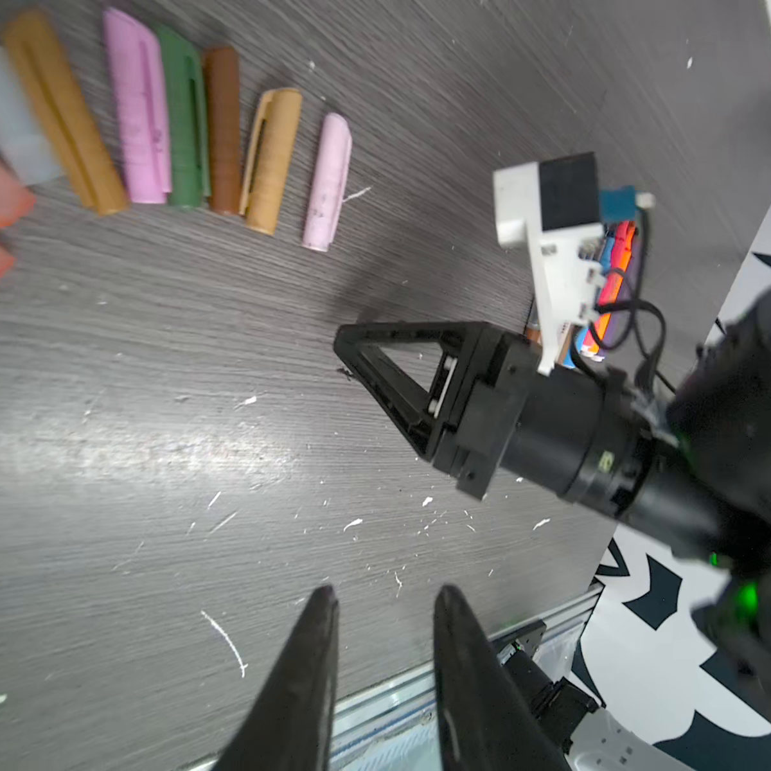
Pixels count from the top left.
what depth is the pale pink pen cap at
[A] 0.059m
[B] 0.397m
[C] 0.112m
[D] 0.211m
Answer: D
Are my fingertips within 0.3m of the tiny yellowish sticker?
[A] Yes
[B] No
Answer: A
vertical offset of the pale pink pen cap from the tool axis in the tool frame?
[A] up 0.070m
[B] down 0.070m
Answer: A
Sideways, where's the pale pink pen cap compared to the fingertips?
[A] left 0.025m
[B] right 0.025m
Answer: A
